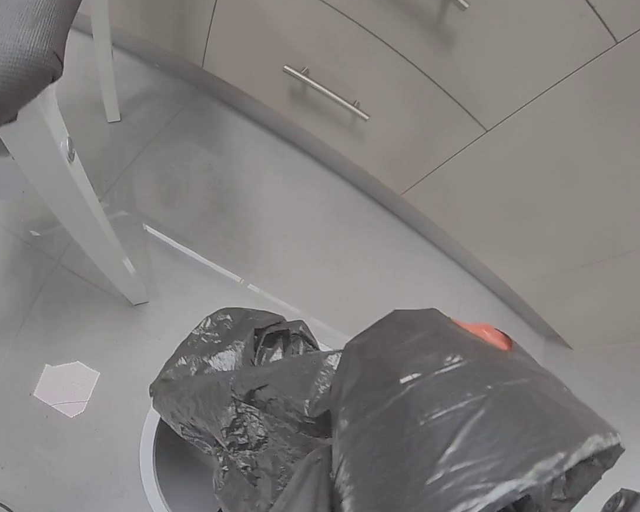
Determine whether the spot at pixel (109, 140) is positioned farther from the camera than the spot at pixel (421, 301). Reply YES or NO.

NO

How much distance separates the camera from the spot at pixel (104, 406)? Answer in a sentence.

The camera sees the spot at pixel (104, 406) at a depth of 14.4 in.

Work out how far the spot at pixel (392, 21) is from the camera's viewpoint. Answer in a sentence.

In this image, the depth of the spot at pixel (392, 21) is roughly 13.5 in.

